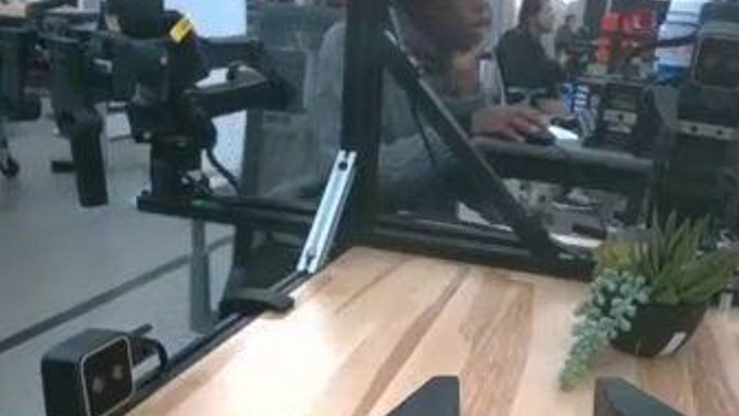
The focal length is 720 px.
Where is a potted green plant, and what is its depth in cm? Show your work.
Pixel: (660, 276)
Endpoints: (623, 240), (662, 353)
Size in the image = sqrt((662 - 623)^2 + (353 - 240)^2) = 120 px
Actual size: about 10.0 cm
Distance from the camera = focal length * actual size / size in the image = 720 * 10.0 / 120 = 60.0 cm
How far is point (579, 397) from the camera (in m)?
0.53
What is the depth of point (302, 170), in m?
0.89
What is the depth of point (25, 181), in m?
4.29
